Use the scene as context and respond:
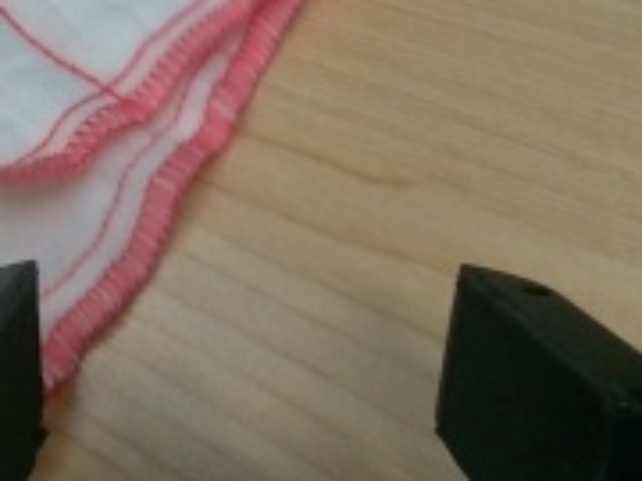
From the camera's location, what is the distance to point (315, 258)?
0.463 ft

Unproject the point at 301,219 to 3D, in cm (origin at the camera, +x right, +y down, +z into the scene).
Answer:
(-0.4, -0.4, 14.6)

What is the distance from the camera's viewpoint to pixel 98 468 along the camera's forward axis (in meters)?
0.11

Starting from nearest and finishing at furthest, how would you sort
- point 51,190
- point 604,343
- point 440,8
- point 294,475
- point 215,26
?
point 604,343 → point 294,475 → point 51,190 → point 215,26 → point 440,8

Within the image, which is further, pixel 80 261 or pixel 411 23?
pixel 411 23

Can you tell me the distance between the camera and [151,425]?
119 mm

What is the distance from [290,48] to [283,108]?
0.058 feet

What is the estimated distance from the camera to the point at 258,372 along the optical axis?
0.416ft

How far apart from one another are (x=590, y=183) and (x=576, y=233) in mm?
12

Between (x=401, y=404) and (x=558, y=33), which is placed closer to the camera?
(x=401, y=404)

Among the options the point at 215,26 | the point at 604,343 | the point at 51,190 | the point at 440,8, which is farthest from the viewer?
the point at 440,8

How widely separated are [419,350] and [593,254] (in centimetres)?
3.8

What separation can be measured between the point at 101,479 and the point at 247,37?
0.10 m

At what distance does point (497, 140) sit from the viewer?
0.531ft

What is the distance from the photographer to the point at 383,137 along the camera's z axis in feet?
0.52

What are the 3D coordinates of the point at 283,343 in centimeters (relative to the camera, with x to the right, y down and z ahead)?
(-0.7, 1.7, 13.1)

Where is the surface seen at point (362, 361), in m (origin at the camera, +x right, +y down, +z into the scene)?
(0.006, 0.020, 0.131)

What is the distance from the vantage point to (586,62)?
177mm

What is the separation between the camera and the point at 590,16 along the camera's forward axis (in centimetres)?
18.5

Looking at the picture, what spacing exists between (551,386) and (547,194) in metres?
0.08

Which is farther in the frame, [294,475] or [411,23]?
[411,23]

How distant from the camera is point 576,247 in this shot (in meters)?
0.15

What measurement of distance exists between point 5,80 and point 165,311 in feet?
0.19
